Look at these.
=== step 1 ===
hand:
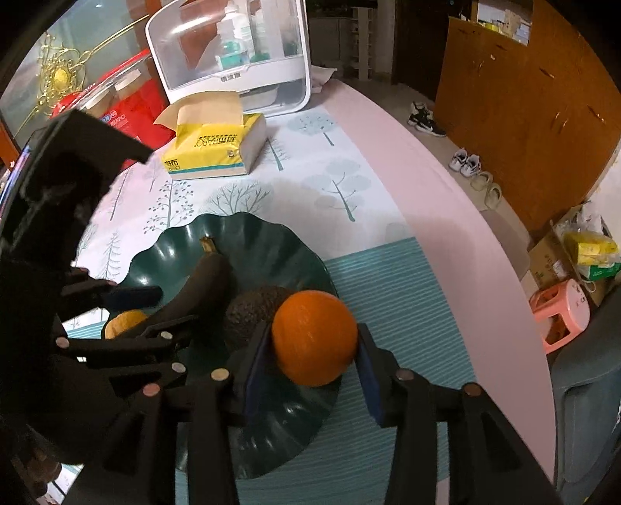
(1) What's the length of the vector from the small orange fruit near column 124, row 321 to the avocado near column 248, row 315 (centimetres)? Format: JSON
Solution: {"result_cm": 11.7}
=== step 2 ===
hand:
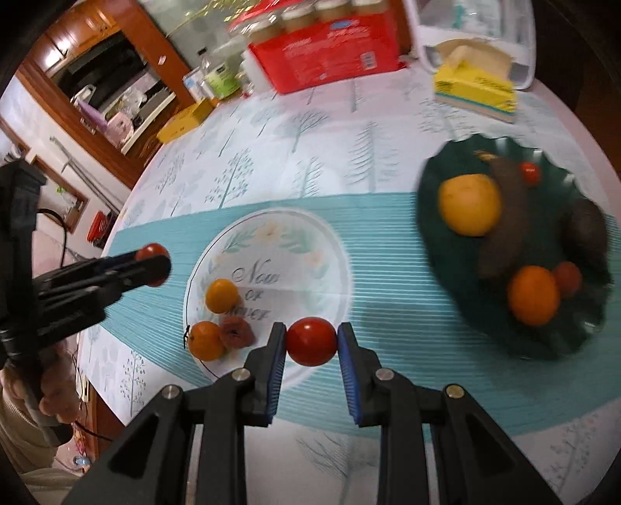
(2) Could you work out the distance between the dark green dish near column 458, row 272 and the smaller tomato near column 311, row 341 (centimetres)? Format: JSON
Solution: {"result_cm": 12.7}
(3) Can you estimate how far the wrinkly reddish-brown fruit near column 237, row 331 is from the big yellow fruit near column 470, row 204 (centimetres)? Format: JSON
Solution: {"result_cm": 21.7}
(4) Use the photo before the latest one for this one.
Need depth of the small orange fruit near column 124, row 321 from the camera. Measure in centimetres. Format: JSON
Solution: {"result_cm": 14.6}
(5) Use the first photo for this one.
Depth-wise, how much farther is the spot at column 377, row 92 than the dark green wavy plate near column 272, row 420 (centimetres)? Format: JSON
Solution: {"result_cm": 182.1}
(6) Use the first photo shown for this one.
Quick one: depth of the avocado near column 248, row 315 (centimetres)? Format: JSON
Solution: {"result_cm": 13.7}
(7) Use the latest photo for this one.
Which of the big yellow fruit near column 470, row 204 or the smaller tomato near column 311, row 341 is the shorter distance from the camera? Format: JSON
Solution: {"result": "smaller tomato"}
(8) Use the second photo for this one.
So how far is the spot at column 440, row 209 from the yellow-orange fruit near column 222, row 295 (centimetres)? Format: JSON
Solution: {"result_cm": 21.8}
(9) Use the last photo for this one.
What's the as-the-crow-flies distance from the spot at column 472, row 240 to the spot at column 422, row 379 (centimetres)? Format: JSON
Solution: {"result_cm": 11.9}
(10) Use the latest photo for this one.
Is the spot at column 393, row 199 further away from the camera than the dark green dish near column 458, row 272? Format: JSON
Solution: {"result": true}
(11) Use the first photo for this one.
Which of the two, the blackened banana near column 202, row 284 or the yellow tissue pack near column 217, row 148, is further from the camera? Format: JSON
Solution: {"result": "yellow tissue pack"}
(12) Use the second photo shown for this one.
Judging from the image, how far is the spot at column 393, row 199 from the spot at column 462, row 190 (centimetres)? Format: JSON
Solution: {"result_cm": 8.3}
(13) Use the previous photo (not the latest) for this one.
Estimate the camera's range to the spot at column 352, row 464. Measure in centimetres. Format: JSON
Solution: {"result_cm": 13.3}
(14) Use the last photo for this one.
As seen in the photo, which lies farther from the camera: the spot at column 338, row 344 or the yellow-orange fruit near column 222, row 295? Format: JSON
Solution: {"result": "yellow-orange fruit near column 222, row 295"}
